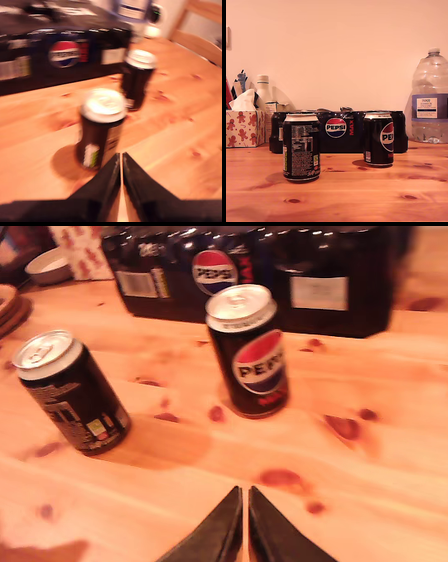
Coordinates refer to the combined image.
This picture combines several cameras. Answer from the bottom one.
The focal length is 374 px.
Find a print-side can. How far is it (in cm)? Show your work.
Pixel: (72, 392)
Opposite edges: (32, 339), (118, 445)
Span in the image = √((118 - 32)² + (445 - 339)²) = 136 px
True span ≈ 12.6 cm
Depth = focal length × true span / span in the image = 374 × 12.6 / 136 = 34.6 cm
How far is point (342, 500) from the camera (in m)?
0.296
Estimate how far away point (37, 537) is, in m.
0.332
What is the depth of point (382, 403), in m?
0.355
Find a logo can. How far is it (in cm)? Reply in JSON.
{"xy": [249, 352], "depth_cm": 31.6}
